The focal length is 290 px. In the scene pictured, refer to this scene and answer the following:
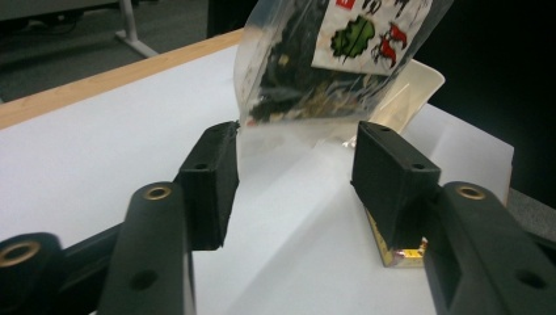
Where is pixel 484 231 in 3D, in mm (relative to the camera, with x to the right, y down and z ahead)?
(44, 16, 60)

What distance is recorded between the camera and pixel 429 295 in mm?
269

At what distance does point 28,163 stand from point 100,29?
193.2cm

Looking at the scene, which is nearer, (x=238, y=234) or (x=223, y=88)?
(x=238, y=234)

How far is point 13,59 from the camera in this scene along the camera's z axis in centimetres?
144.2

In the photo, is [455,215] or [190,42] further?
[190,42]

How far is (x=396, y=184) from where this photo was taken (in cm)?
8.1

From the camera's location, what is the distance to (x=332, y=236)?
29.5 cm

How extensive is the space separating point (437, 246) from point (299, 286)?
204mm

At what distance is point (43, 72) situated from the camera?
1.414 m

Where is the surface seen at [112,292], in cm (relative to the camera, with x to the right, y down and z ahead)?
(-2.8, 2.3, 4.8)

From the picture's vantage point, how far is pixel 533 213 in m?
1.326

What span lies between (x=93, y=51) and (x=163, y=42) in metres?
0.392

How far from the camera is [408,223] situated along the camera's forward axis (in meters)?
0.081

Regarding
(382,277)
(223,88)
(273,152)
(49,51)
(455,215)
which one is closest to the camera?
(455,215)

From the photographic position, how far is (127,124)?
14.05 inches

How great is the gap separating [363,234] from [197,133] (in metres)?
0.234
